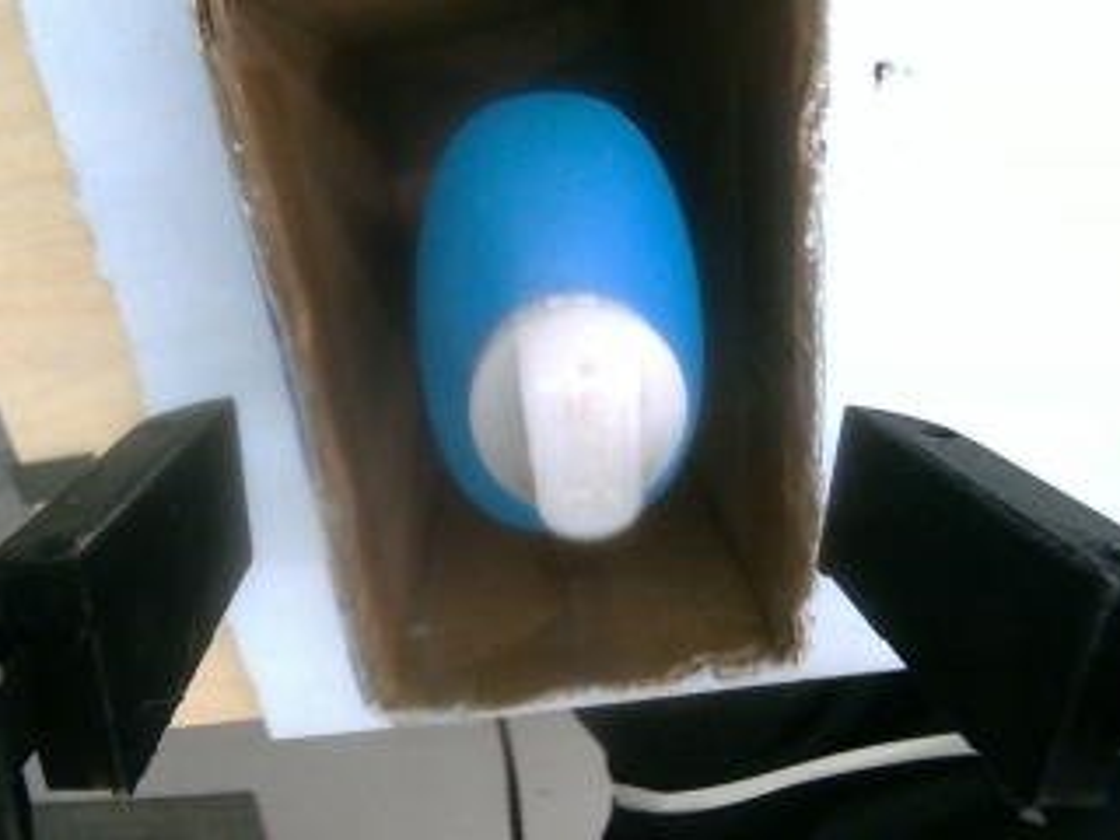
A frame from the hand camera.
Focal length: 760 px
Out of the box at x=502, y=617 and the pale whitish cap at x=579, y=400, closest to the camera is the pale whitish cap.
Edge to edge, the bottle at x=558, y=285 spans 5 cm.
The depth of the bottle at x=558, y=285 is 12 cm.
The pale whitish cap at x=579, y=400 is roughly 3 cm across.
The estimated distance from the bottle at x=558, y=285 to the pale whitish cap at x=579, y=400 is 2 cm.
